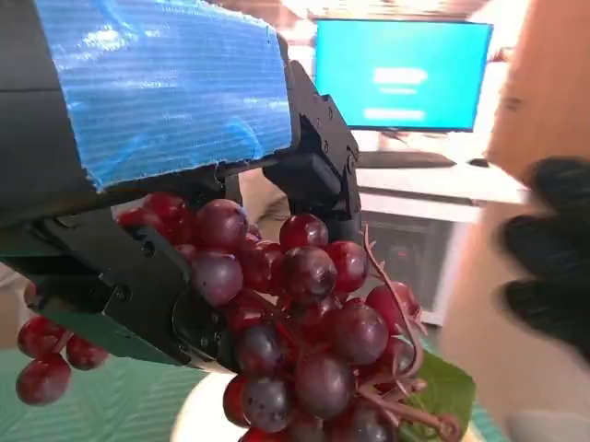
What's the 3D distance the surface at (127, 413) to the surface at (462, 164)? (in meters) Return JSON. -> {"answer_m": 1.475}
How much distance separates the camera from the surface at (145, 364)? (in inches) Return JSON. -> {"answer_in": 16.3}
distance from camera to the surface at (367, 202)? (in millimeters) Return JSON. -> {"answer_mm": 1315}
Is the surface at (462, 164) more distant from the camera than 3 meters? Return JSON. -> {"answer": false}
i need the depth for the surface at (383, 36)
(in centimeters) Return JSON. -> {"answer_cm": 129.9}
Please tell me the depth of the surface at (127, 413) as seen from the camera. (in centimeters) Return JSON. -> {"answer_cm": 35.1}
